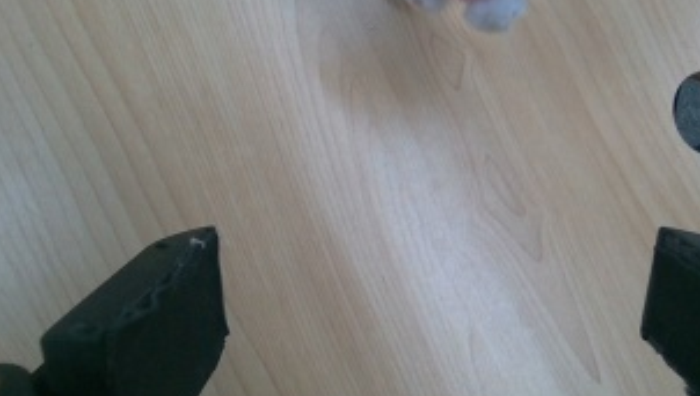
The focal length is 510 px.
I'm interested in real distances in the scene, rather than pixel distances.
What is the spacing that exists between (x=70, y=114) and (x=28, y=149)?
0.079 ft

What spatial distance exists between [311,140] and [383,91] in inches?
1.75

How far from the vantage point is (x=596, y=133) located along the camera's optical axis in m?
0.27

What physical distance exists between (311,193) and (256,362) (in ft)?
0.28

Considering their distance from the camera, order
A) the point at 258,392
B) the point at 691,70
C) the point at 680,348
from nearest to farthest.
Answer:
the point at 680,348 → the point at 258,392 → the point at 691,70

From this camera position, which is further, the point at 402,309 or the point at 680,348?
the point at 402,309

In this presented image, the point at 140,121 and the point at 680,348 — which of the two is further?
the point at 140,121

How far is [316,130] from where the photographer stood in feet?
0.83

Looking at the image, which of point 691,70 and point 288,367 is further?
point 691,70

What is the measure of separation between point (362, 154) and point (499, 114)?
7.5 cm

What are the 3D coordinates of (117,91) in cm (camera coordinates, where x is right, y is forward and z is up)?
(-10.9, 24.8, 5.0)

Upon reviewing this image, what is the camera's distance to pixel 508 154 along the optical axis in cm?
26.0

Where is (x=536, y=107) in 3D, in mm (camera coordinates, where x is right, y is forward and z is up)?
(100, 264, 48)

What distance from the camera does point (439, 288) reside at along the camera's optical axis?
0.25 metres

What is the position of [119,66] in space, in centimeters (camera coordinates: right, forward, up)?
(-10.8, 24.9, 6.2)

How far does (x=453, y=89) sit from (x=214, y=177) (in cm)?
12.8

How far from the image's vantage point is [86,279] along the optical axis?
23.9 centimetres

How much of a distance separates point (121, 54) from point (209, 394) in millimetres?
166

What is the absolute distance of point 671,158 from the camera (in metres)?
0.27

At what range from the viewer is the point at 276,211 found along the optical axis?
24.8cm

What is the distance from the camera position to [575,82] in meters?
0.27

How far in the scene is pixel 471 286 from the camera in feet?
0.82

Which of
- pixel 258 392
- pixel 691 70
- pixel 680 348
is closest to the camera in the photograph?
pixel 680 348
